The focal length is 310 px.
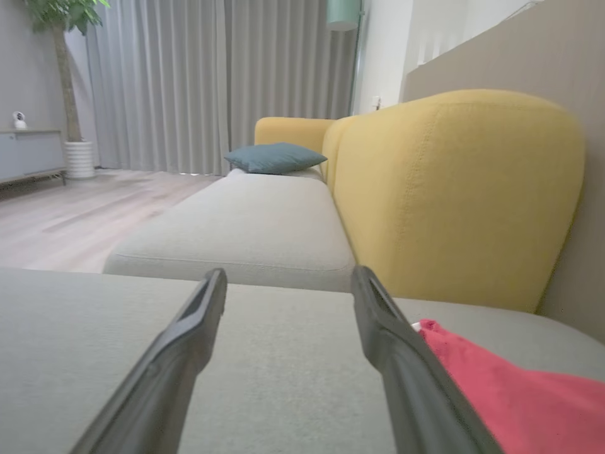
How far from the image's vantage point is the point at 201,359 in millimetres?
81

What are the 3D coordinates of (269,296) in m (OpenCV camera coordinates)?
(-0.046, 0.096, 0.423)

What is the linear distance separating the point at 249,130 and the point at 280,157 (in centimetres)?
215.6

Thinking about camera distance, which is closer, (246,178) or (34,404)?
(34,404)

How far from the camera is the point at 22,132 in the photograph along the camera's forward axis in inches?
89.36

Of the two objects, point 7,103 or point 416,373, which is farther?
point 7,103

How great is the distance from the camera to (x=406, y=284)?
22.41 inches

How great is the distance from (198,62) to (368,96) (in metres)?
2.015

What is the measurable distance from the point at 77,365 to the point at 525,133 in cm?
64.8

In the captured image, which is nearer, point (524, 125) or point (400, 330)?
point (400, 330)

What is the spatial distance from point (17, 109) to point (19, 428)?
137.75 inches

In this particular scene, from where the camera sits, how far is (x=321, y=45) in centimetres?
345.2

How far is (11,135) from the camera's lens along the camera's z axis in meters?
2.166

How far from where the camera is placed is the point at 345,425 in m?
0.229

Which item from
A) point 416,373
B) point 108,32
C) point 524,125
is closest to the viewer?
point 416,373

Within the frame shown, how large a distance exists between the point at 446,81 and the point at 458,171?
2.783 feet

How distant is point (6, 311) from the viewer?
1.100ft

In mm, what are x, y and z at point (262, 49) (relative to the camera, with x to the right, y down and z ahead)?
(-436, -1911, 3469)

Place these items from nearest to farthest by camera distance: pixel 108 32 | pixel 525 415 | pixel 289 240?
pixel 525 415 → pixel 289 240 → pixel 108 32

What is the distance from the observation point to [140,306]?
1.212 feet

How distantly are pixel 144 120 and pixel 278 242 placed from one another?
12.219 feet

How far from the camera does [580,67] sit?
22.72 inches

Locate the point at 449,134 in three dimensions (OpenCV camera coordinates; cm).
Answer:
(22.5, -14.2, 50.2)
